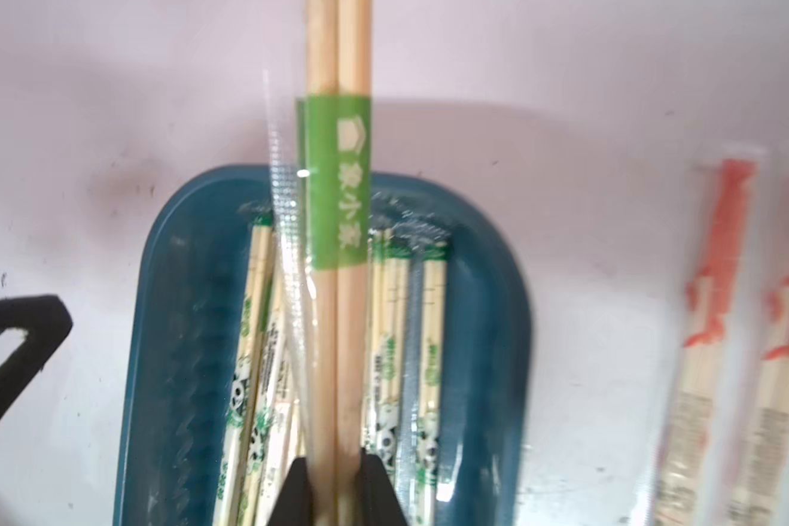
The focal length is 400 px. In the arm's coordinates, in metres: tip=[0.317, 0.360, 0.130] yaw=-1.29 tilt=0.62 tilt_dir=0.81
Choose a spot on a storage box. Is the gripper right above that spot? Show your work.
Storage box: pixel (150, 289)
Spot straight below the gripper: (346, 478)
Offset right in the picture ~ -0.117 m
Offset up in the picture ~ 0.038 m
Picture right, in the arm's axes = (cos(yaw), sin(yaw)) = (cos(-1.29), sin(-1.29)) = (0.277, -0.961)
Picture up, in the arm's axes = (-sin(yaw), cos(yaw)) = (0.961, 0.277)
Move = offset right * picture right + offset up * picture up = -0.117 * (0.277, -0.961) + 0.038 * (0.961, 0.277) = (0.004, 0.123) m
New position = tip + move = (0.317, 0.360) + (0.004, 0.123) = (0.321, 0.483) m
Length of the move = sqrt(0.004**2 + 0.123**2) = 0.123 m
Lined up (within 0.02 m)? 0.123 >= 0.02, so no
